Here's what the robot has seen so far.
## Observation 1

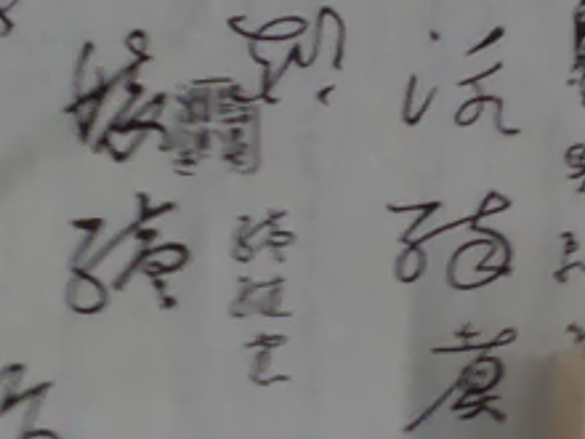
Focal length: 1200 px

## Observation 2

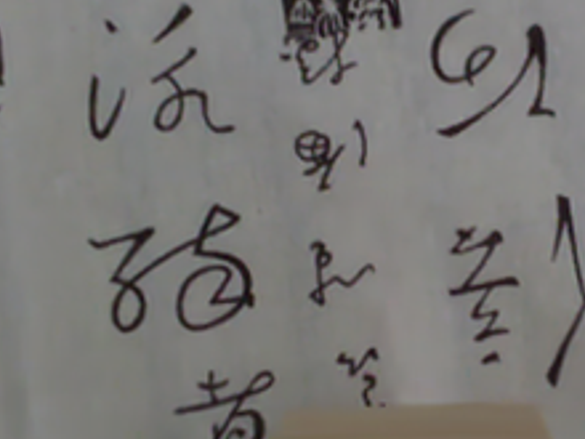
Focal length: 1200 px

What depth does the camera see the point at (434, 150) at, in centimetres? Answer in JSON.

{"result_cm": 31.8}

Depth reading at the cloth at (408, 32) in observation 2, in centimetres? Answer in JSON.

{"result_cm": 31.9}

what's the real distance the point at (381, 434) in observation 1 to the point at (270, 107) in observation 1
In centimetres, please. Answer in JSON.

{"result_cm": 11.6}

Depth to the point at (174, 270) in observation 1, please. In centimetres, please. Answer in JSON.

{"result_cm": 40.1}

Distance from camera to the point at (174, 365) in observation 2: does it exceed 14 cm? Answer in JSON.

{"result": true}

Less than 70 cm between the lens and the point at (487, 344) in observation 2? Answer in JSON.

{"result": true}

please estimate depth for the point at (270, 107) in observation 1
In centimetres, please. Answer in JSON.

{"result_cm": 39.3}

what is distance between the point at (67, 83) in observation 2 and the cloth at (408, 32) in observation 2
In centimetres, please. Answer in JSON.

{"result_cm": 9.2}

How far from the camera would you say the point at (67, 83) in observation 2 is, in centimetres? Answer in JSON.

{"result_cm": 33.0}

